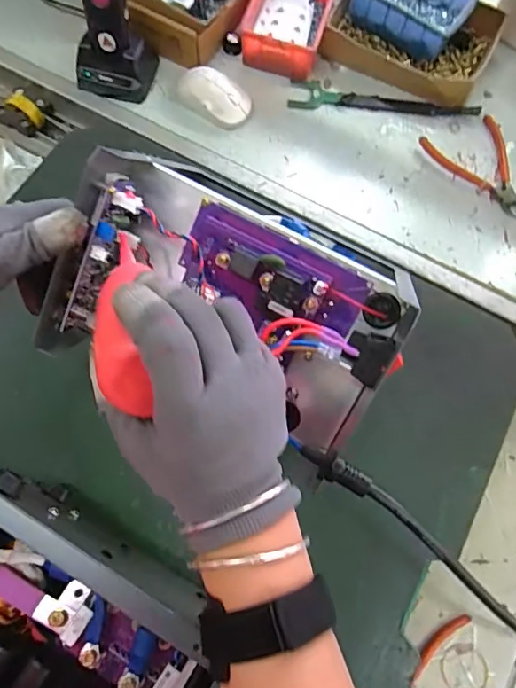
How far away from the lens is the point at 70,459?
1.850 ft

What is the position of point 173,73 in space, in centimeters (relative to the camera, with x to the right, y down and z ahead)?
(-10.6, -34.5, 64.8)

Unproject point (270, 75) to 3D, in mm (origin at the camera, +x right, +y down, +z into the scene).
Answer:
(18, -351, 661)

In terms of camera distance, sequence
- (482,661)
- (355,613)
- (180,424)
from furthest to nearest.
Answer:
(482,661) > (355,613) > (180,424)

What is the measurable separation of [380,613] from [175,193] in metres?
0.41

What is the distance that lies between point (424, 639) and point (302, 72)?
67.8 centimetres

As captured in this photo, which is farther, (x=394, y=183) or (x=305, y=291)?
(x=394, y=183)

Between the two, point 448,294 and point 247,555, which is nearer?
point 247,555

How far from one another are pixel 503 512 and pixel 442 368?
0.18 metres

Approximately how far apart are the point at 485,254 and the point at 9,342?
542 mm

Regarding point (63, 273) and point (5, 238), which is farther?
point (63, 273)

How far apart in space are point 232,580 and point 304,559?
0.125 feet

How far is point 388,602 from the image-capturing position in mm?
463

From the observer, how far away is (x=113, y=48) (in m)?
0.60

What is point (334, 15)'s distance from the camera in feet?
2.16

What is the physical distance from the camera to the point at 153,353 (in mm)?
211

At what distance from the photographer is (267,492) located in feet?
0.84

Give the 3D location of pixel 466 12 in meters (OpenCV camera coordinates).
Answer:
(0.268, -0.423, 0.633)

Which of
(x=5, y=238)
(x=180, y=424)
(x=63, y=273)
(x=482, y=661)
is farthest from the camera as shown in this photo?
(x=482, y=661)

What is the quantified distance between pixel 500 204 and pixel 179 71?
432 millimetres

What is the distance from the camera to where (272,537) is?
248 millimetres

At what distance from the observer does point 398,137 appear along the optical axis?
0.64 metres

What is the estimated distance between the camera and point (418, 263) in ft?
1.89
